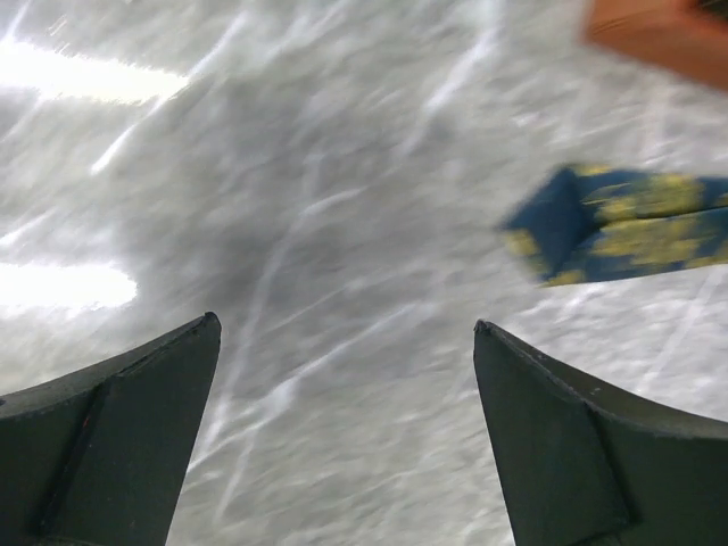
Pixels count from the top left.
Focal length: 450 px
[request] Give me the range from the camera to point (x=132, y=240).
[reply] 180 mm.
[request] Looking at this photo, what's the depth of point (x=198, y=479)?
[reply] 224 mm.
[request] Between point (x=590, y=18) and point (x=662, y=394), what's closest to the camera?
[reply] Point (x=590, y=18).
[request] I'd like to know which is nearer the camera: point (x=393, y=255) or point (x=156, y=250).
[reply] Point (x=156, y=250).
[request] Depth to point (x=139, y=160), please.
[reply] 172 mm.
